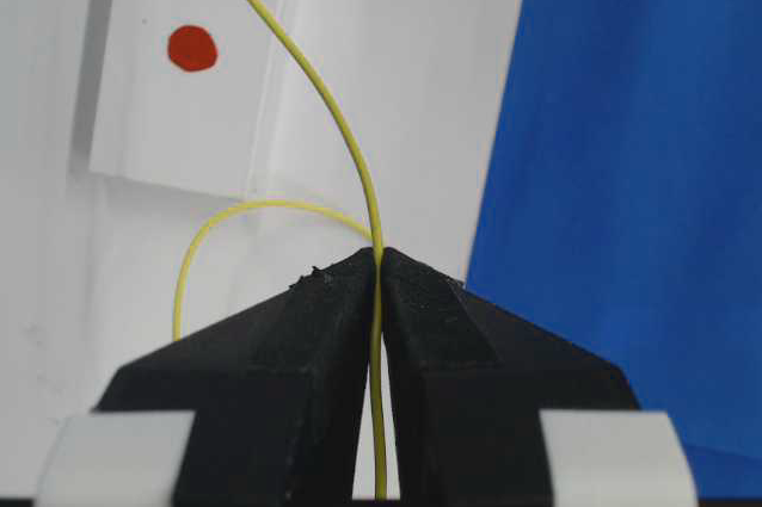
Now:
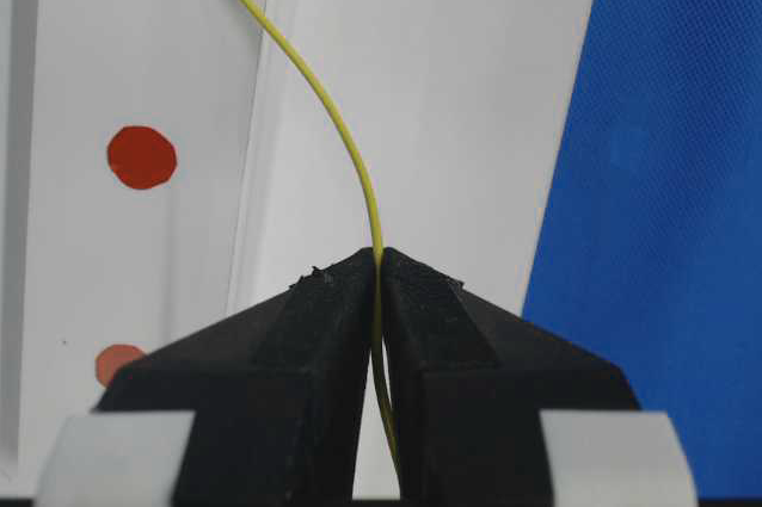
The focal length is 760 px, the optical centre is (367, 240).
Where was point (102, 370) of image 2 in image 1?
[172, 48]
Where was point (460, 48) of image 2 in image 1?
out of view
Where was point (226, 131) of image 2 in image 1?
out of view
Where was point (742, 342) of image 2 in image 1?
[689, 81]
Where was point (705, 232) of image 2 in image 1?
out of view
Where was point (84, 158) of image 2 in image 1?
out of view
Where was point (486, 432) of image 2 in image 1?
on the gripper
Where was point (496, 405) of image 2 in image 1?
on the gripper
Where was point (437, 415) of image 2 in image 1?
on the gripper
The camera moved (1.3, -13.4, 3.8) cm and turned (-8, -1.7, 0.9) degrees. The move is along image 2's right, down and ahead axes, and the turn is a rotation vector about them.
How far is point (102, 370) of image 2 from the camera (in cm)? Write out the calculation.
Match in image 1: (172, 48)
Lens distortion: small
Corrected for the turn = (172, 48) rotated by (8, 1.7, -0.9) degrees = (183, -65)
Shift in y = -65 − 370 = -435 px
Pixels from centre = -65 − 240 = -305 px
Depth = (focal length × move down − pixels from centre × move ahead) / shift = (760 × (-13.4) − (-305) × 3.8) / (-435) = (-10184 − (-1159)) / (-435) = -9025 / (-435) = 20.7 cm
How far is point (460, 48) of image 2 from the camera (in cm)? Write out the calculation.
Match in image 1: out of view, so can't triangulate
Estimated depth ≈ 19.8 cm
